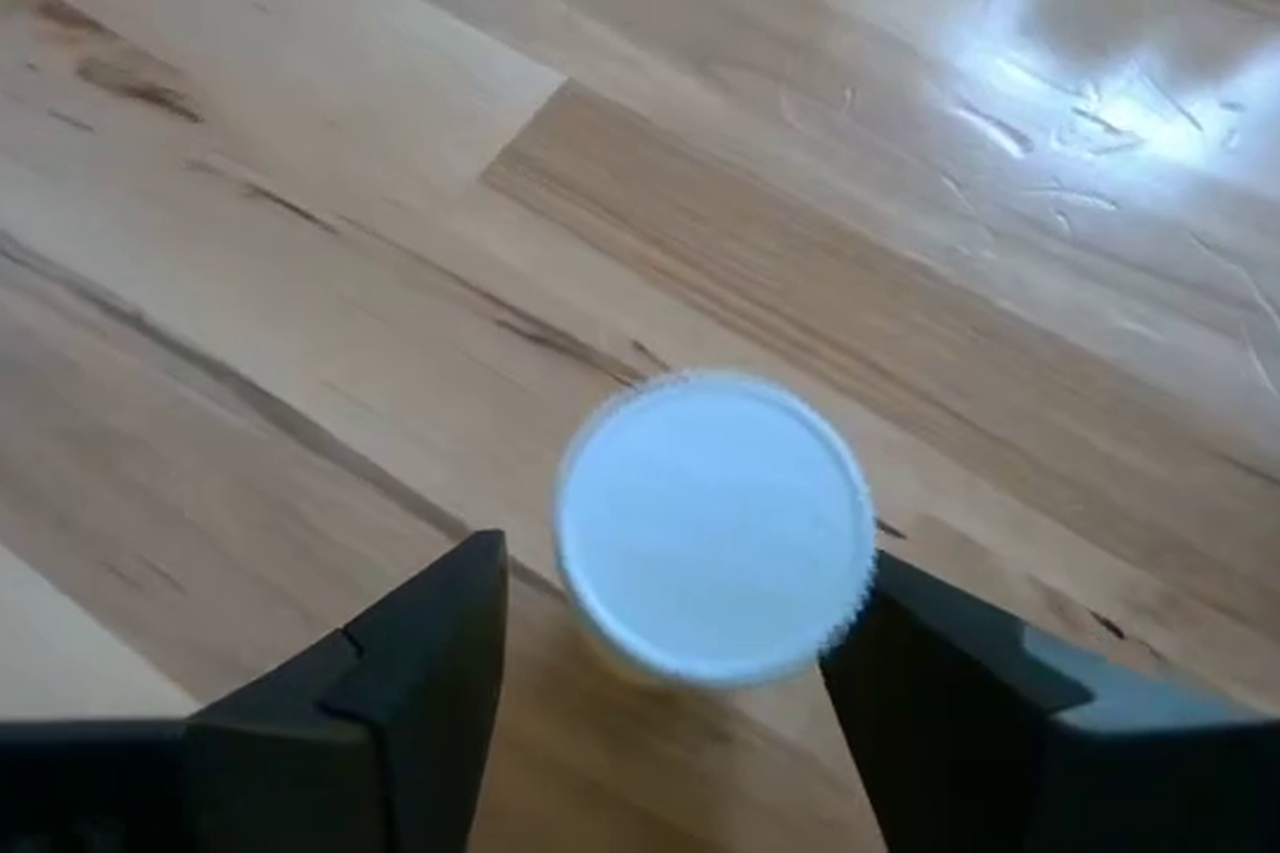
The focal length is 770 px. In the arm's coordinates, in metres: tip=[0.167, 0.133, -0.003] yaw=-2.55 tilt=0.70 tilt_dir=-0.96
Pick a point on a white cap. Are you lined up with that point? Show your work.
White cap: at (714, 517)
Spot straight below the gripper: (669, 556)
Gap right in the picture ≈ -0.001 m
Gap up in the picture ≈ -0.004 m
Picture right, in the arm's axes = (cos(yaw), sin(yaw)) = (cos(-2.55), sin(-2.55)) = (-0.830, -0.558)
Picture up, in the arm's axes = (-sin(yaw), cos(yaw)) = (0.558, -0.830)
Move = gap right × picture right + gap up × picture up = -0.001 × (-0.830, -0.558) + (-0.004) × (0.558, -0.830) = (-0.001, 0.004) m
Goal = tip + move = (0.167, 0.133) + (-0.001, 0.004) = (0.166, 0.137) m
Distance to move = √((-0.001)² + 0.004²) = 0.004 m
Lined up (within 0.02 m)? 0.004 < 0.02, so yes
